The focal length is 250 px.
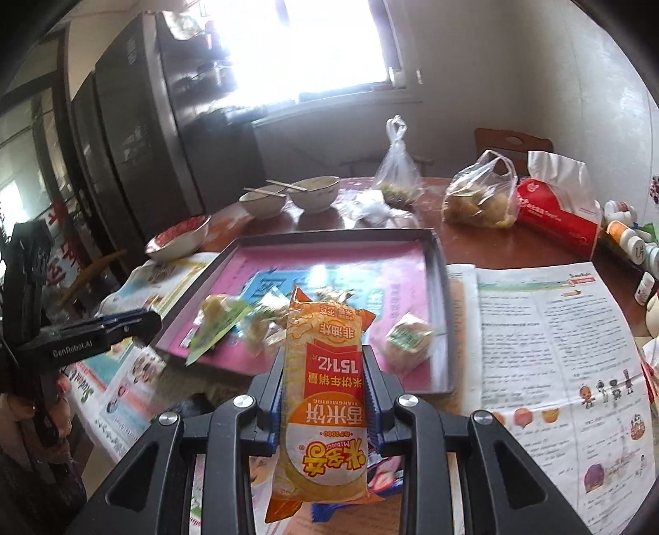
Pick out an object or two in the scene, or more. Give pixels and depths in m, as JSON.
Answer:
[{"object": "orange rice-cracker pack", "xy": [325, 408], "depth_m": 0.088}]

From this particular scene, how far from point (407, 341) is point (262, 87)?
61.33 inches

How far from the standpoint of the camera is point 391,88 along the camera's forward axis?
3.113ft

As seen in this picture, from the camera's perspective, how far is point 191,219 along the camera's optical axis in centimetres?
55.7

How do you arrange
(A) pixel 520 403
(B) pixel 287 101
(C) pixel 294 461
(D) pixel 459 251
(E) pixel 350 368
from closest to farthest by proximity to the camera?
(C) pixel 294 461 → (E) pixel 350 368 → (A) pixel 520 403 → (D) pixel 459 251 → (B) pixel 287 101

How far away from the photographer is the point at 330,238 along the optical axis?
353mm

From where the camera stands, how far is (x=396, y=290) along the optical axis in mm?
268

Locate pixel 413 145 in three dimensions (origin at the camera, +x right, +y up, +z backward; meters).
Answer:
(0.438, 0.719, -1.080)

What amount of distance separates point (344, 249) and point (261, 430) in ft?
0.99

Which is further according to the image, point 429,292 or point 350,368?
point 429,292

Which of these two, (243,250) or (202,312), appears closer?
(202,312)

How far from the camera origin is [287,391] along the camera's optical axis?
9.1 cm

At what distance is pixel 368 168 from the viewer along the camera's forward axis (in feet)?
3.98

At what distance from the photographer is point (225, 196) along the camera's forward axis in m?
1.07

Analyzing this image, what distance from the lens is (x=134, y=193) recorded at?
89.3 centimetres

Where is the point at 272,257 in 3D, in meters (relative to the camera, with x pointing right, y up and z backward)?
(-0.081, 0.046, -0.374)

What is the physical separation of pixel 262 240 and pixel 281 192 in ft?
0.62

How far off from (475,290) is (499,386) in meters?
0.12
